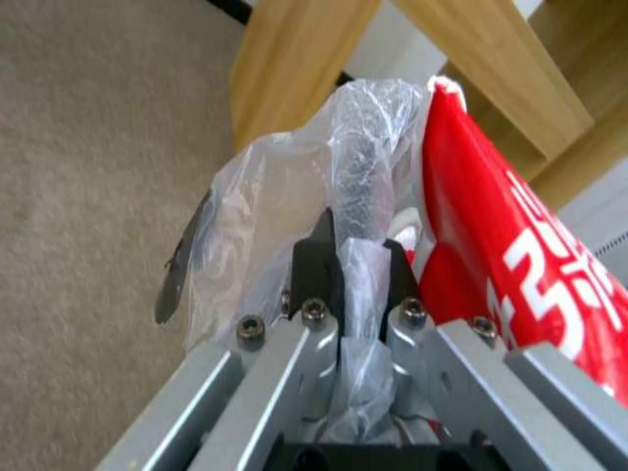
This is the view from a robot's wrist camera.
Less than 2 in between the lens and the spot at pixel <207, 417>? No
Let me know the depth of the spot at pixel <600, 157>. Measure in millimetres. 688 mm, roughly.
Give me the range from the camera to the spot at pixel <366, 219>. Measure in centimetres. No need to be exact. 12 cm or so.
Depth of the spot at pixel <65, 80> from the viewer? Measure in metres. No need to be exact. 0.54 m.
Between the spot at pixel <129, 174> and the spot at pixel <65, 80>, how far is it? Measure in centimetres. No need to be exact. 17 cm
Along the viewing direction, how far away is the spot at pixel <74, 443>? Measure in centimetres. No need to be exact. It's roughly 34 cm from the lens.
